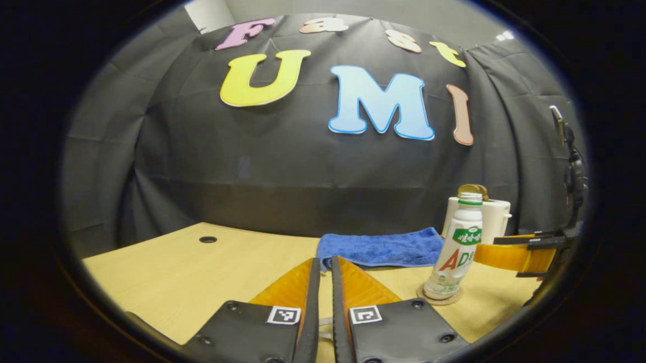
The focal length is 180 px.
**Question:** Tell me the distance between the camera and the spot at (288, 212). (Unit: inches) Leave out the unit.
**Answer:** 23.1

**Question:** Looking at this photo, what's the depth of the spot at (394, 221) (inches)? Leave out the unit.
**Answer:** 22.8

**Question:** closer one? the spot at (319, 73) / the spot at (405, 294)
**Answer:** spot at (405, 294)

**Question:** How far is the spot at (319, 73) located from the spot at (437, 139) (inches)? Leave out the unit.
**Answer:** 20.9

**Question:** dist the spot at (288, 212) to the spot at (394, 221) (inches)? Leave out the unit.
**Answer:** 14.5

**Question:** For this image, is the spot at (277, 60) less than 11 inches away from the camera? True or false?
**Answer:** false

